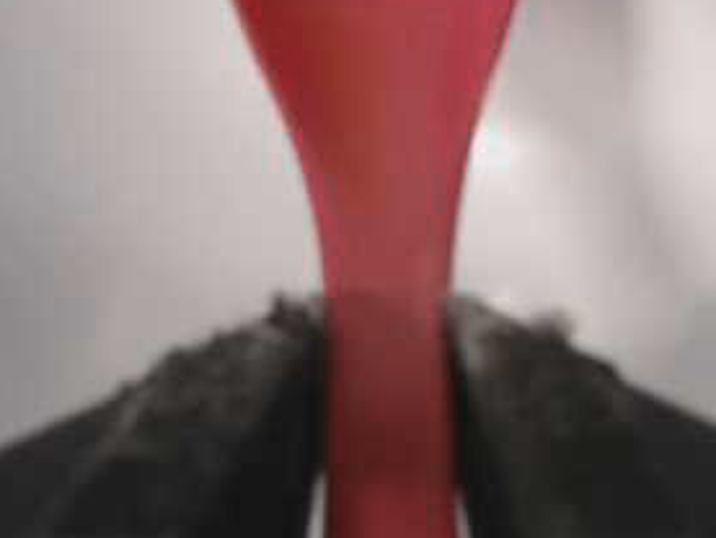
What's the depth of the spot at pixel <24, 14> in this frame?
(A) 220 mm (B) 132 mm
A
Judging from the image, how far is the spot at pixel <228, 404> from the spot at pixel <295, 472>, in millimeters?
12 mm
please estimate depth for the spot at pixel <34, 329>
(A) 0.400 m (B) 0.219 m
B
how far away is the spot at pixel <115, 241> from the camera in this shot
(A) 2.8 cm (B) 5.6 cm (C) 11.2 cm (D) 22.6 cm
D
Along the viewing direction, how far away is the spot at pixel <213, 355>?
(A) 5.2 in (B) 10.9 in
A
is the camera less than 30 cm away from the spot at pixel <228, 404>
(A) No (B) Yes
B
